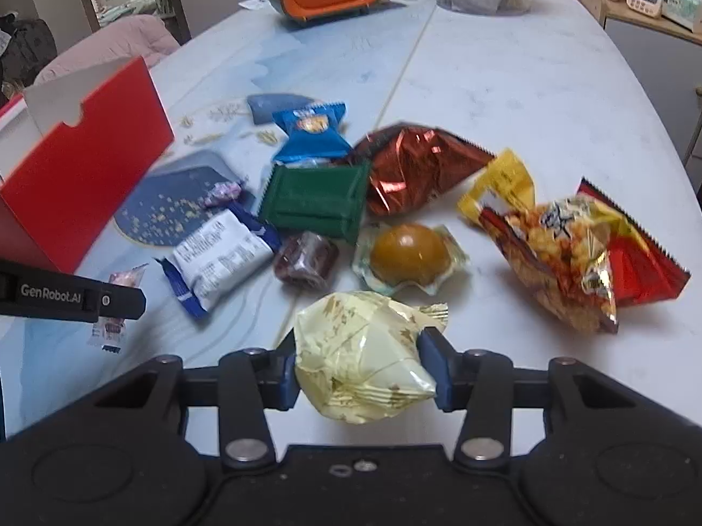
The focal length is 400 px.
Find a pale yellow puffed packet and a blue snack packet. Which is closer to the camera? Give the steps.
Pale yellow puffed packet: at (358, 369), depth ≈ 11.1 cm
Blue snack packet: at (310, 129), depth ≈ 31.0 cm
Depths: 11.1 < 31.0
Closer to the camera: pale yellow puffed packet
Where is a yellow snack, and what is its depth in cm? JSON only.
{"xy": [507, 177], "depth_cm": 23.7}
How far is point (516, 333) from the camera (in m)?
0.212
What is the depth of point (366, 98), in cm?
40.8
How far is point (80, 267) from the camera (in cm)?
28.3
